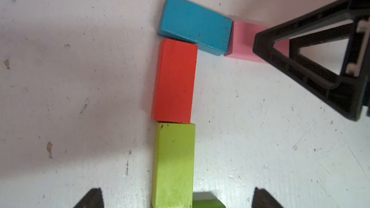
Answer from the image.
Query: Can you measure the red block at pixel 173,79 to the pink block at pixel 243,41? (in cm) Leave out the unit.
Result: 7.0
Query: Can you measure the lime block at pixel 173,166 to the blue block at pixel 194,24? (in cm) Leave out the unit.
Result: 10.4
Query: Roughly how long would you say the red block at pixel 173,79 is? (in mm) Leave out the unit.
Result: 59
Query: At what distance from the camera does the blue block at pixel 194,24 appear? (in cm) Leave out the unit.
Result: 16.8
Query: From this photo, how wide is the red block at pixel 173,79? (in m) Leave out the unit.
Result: 0.030
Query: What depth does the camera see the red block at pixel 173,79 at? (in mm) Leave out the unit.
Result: 160
